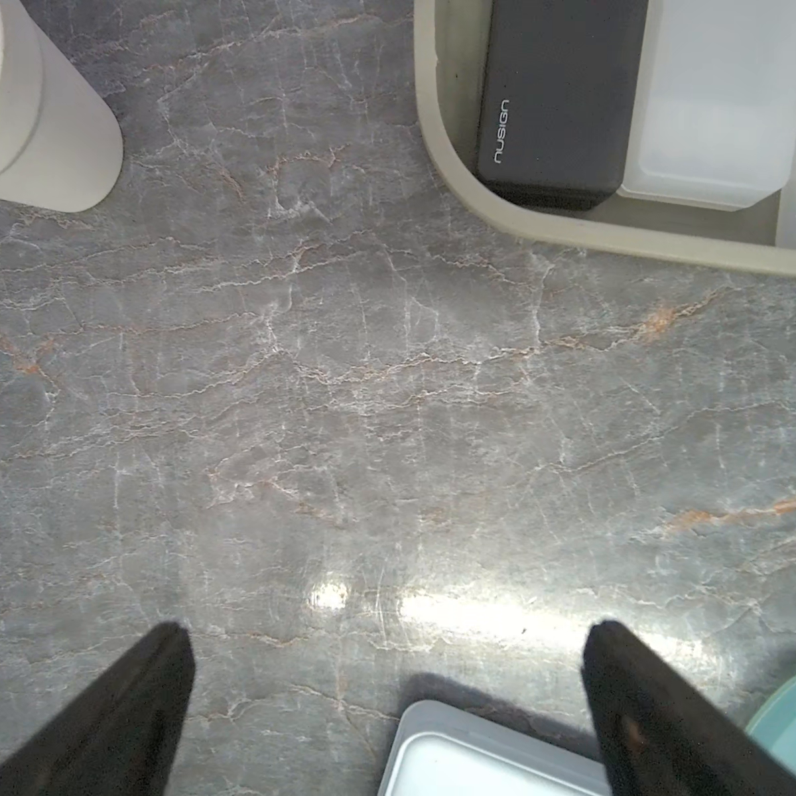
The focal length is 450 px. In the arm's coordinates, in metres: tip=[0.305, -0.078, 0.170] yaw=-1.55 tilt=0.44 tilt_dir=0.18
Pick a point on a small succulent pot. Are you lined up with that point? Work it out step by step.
Small succulent pot: pixel (35, 153)
Going straight down, the gripper lands at: (399, 477)
Gap right in the image ≈ -0.164 m
Gap up in the image ≈ 0.151 m
Image right, in the arm's axes = (cos(yaw), sin(yaw)) = (cos(-1.55), sin(-1.55)) = (0.021, -1.000)
Image up, in the arm's axes = (-sin(yaw), cos(yaw)) = (1.000, 0.021)
Move = gap right * image right + gap up * image up = -0.164 * (0.021, -1.000) + 0.151 * (1.000, 0.021) = (0.148, 0.167) m
Goal = tip + move = (0.305, -0.078) + (0.148, 0.167) = (0.453, 0.089) m
Distance to move = sqrt(0.148^2 + 0.167^2) = 0.223 m
Lined up (within 0.02 m)? 0.223 >= 0.02, so no
